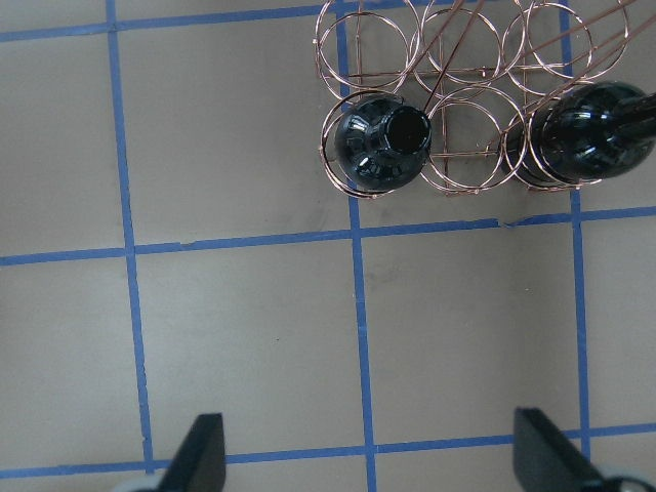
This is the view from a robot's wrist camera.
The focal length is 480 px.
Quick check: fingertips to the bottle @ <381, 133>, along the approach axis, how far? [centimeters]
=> 11.5 centimeters
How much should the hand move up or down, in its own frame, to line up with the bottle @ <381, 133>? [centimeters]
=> up: 10.8 centimeters
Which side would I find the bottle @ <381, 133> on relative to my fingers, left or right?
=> right
